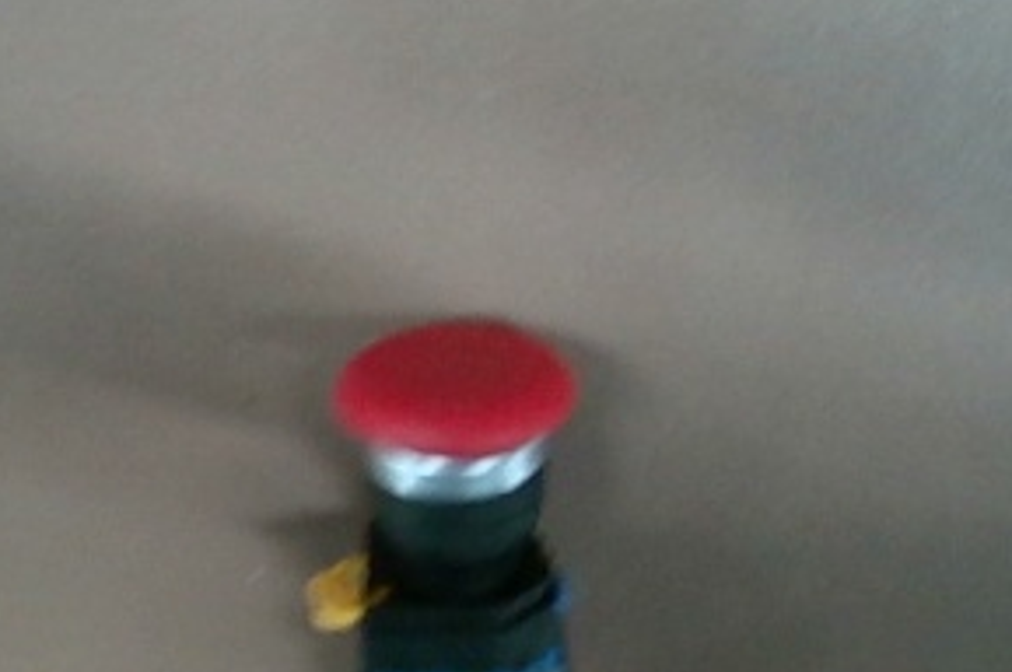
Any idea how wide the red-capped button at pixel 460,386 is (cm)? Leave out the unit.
4.0

